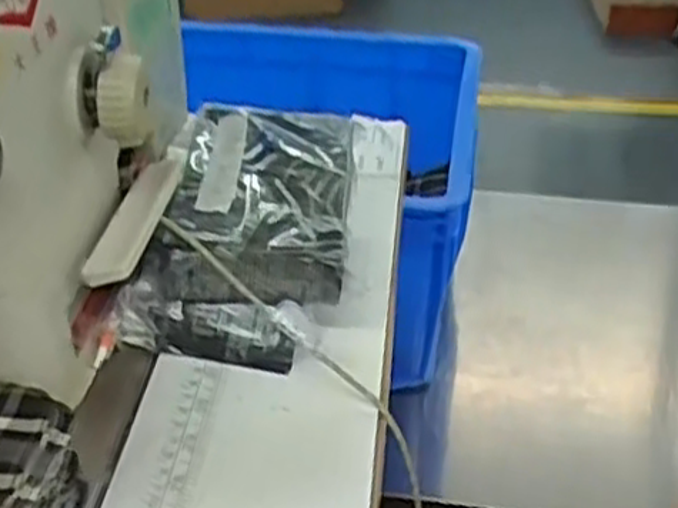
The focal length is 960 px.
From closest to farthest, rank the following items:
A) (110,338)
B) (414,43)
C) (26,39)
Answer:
1. (26,39)
2. (110,338)
3. (414,43)

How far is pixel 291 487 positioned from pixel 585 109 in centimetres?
152.5

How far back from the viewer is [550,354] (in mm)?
883

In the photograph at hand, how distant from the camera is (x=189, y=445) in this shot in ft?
1.465

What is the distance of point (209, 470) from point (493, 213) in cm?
63.7

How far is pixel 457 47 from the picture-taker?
2.942ft

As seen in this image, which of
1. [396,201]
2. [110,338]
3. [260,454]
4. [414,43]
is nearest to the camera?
[260,454]

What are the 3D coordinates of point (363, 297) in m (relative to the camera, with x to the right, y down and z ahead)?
(0.012, 0.022, 0.490)

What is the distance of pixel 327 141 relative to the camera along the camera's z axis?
55.0cm

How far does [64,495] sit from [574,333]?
620 mm

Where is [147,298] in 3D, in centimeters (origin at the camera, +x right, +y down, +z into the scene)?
(-9.7, 2.3, 48.6)

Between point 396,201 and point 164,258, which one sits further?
point 396,201

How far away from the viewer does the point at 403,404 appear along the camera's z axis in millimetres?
815

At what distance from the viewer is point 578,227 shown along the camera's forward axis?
3.380 feet

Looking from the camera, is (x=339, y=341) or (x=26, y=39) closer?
(x=26, y=39)

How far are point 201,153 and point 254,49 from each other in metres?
0.464

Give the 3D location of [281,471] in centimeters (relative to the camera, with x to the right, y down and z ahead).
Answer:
(-2.6, 9.9, 43.7)

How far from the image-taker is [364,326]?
50.7 centimetres

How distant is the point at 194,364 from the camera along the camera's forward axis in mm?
491

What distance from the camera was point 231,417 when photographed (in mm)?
463

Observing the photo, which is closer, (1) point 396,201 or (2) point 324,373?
(2) point 324,373

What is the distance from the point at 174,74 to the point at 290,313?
191 millimetres

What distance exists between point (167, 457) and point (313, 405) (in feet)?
0.243
